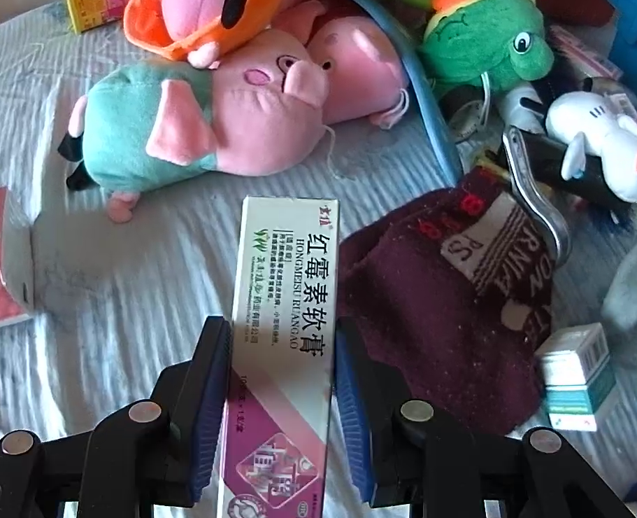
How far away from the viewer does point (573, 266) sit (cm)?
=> 31.2 cm
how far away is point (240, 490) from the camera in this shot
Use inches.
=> 4.0 in
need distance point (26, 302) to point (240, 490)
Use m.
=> 0.215 m
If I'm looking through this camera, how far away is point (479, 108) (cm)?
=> 33.8 cm
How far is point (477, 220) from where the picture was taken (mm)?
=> 284 mm
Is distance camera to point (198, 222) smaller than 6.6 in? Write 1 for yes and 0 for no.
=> 0
